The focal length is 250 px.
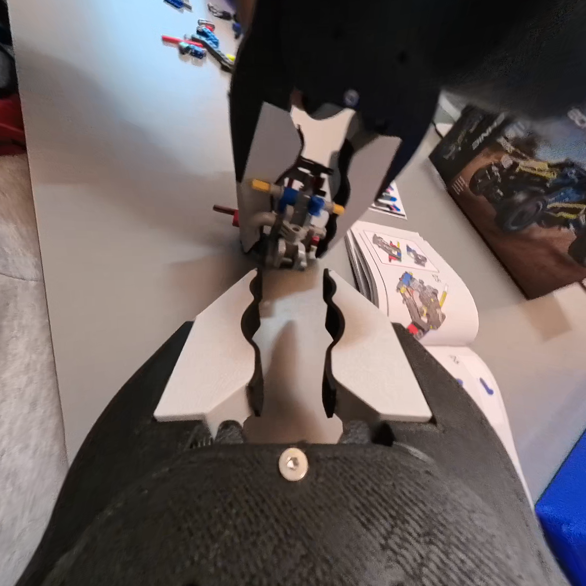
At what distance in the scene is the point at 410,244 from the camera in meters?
0.260

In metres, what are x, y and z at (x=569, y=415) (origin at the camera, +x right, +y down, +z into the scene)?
(0.256, 0.114, 0.228)

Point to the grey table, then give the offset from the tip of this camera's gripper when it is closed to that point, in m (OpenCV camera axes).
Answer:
(127, 190), offset (-0.126, -0.064, 0.034)

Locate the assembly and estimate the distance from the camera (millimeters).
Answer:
[294, 222], 146 millimeters

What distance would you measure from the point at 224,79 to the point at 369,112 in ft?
0.938

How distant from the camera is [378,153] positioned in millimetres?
136

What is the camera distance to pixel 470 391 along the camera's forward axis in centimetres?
18.9

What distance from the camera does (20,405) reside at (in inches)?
5.75

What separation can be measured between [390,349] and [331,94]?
10.9 centimetres

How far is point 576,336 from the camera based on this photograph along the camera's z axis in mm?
294

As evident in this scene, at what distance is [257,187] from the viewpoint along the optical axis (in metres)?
0.136

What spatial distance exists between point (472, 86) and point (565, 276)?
0.340 meters

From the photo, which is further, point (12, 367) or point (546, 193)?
point (546, 193)

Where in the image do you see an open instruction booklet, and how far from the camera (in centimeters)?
[412,285], 20.9 centimeters

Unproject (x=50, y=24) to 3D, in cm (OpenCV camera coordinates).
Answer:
(-23.9, -26.5, 24.3)

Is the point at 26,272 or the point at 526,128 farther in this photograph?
the point at 526,128

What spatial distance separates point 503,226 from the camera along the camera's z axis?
0.307 meters

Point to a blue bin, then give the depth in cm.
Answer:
(564,523), 15.4 cm

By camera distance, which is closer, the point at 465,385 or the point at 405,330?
the point at 405,330

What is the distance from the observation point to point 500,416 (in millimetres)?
189

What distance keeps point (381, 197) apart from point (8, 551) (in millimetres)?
377
